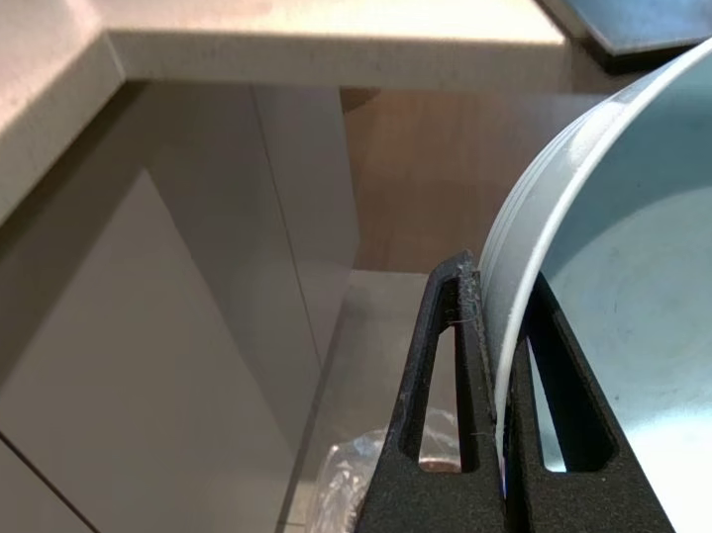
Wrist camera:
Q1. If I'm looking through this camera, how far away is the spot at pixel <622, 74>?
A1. 36.6 centimetres

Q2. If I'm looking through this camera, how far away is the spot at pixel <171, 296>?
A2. 61.6 centimetres

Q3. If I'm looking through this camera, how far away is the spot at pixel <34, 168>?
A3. 41.0 centimetres

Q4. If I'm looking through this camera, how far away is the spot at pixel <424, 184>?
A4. 163.0 centimetres

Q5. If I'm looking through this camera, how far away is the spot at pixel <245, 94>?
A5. 75.5 centimetres

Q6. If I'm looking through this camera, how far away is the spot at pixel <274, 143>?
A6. 85.5 centimetres

